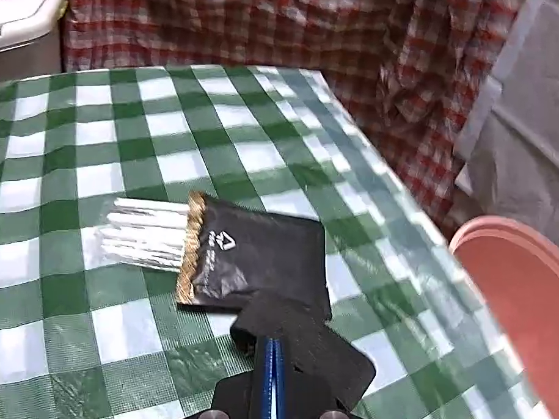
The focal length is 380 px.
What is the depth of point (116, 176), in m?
0.24
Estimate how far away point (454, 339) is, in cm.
21.5
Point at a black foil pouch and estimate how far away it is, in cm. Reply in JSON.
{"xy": [237, 252], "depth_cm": 20.7}
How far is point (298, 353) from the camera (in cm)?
15.6
